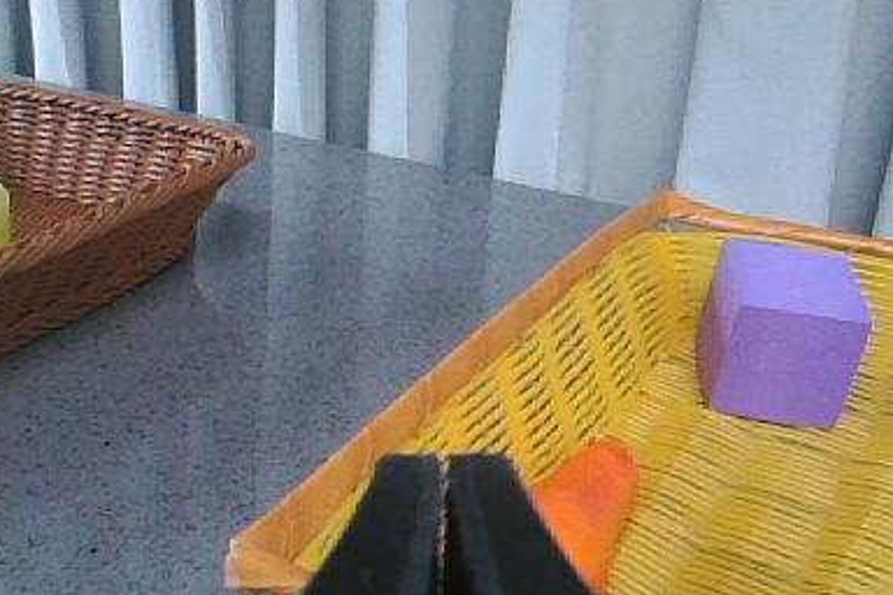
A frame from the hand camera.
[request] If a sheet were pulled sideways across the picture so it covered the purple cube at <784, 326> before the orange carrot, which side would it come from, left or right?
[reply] Right.
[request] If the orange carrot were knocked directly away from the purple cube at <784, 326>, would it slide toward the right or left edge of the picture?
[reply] Left.
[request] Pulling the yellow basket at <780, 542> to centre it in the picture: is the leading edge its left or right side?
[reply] Left.
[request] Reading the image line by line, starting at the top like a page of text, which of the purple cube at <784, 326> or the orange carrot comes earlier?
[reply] The purple cube.
